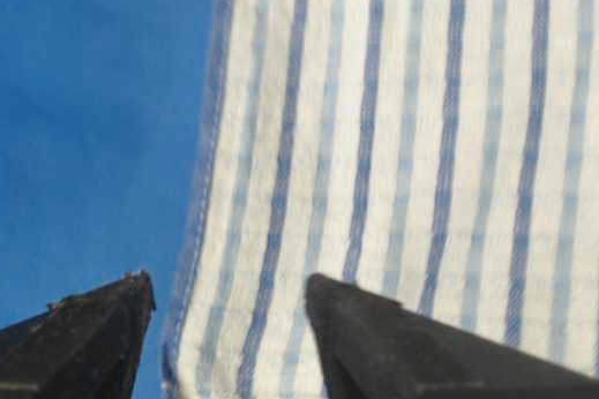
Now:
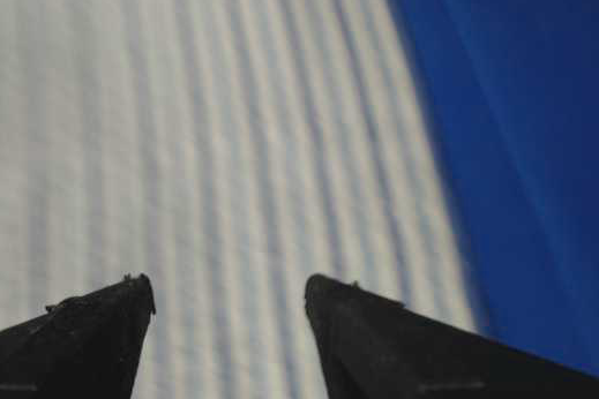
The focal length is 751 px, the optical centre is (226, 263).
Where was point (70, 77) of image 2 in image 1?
out of view
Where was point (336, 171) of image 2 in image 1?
out of view
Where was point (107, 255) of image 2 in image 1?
[549, 56]
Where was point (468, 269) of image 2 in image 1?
out of view
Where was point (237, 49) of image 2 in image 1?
out of view
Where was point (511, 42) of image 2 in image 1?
out of view
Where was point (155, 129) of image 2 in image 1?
out of view
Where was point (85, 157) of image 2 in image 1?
out of view
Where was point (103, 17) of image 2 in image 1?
out of view
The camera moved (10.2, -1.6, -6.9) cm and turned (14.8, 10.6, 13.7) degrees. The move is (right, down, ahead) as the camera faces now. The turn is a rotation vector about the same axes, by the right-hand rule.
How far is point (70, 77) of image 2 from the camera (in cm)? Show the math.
Match in image 1: out of view, so can't triangulate
Depth by eye ≈ 39.0 cm
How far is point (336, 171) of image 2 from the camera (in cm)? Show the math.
Match in image 1: out of view, so can't triangulate
Depth by eye ≈ 36.1 cm
